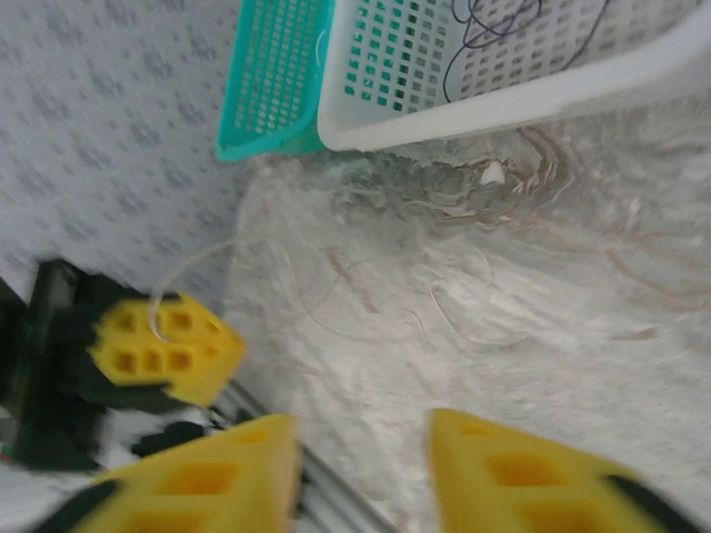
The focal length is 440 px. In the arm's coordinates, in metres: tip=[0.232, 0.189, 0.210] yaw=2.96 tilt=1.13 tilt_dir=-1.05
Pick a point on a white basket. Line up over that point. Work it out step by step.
White basket: at (391, 47)
Spot straight below the gripper: (700, 414)
Error right in the picture ≈ -0.121 m
Error up in the picture ≈ 0.279 m
Picture right, in the arm's axes = (cos(yaw), sin(yaw)) = (cos(2.96), sin(2.96)) = (-0.984, 0.181)
Picture up, in the arm's axes = (-sin(yaw), cos(yaw)) = (-0.181, -0.984)
Move = error right × picture right + error up × picture up = -0.121 × (-0.984, 0.181) + 0.279 × (-0.181, -0.984) = (0.069, -0.296) m
New position = tip + move = (0.232, 0.189) + (0.069, -0.296) = (0.301, -0.107) m
Length of the move = √(0.069² + (-0.296)²) = 0.304 m
Lined up to begin with (within 0.02 m)? 0.304 ≥ 0.02, so no
